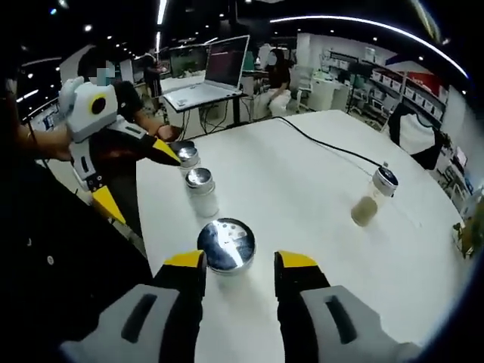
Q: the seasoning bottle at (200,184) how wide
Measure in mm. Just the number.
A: 41
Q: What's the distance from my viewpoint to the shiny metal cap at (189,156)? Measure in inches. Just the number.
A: 11.4
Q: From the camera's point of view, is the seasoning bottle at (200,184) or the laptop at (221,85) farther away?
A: laptop
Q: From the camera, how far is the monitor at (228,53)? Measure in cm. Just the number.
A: 51.2
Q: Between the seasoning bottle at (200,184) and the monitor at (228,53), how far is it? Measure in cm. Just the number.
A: 61.4
